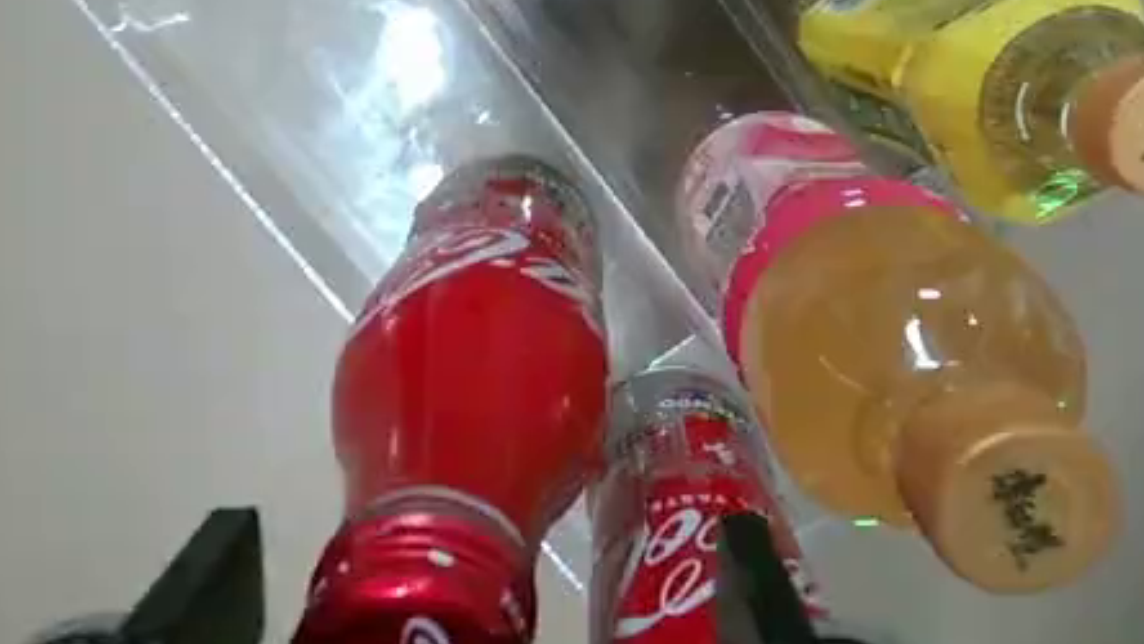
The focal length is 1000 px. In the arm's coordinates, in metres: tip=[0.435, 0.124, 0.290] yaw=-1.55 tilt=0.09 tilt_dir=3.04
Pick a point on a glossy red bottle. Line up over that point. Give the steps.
Glossy red bottle: pixel (475, 367)
Where the gripper would land: (492, 544)
Error right in the image ~ -0.002 m
Error up in the image ~ 0.027 m
Image right, in the arm's axes = (cos(yaw), sin(yaw)) = (cos(-1.55), sin(-1.55)) = (0.021, -1.000)
Image up, in the arm's axes = (-sin(yaw), cos(yaw)) = (1.000, 0.021)
Move = error right * image right + error up * image up = -0.002 * (0.021, -1.000) + 0.027 * (1.000, 0.021) = (0.027, 0.003) m
New position = tip + move = (0.435, 0.124) + (0.027, 0.003) = (0.462, 0.127) m
Length of the move = sqrt(0.027**2 + 0.003**2) = 0.027 m
Lined up already (within 0.02 m)? 0.027 >= 0.02, so no
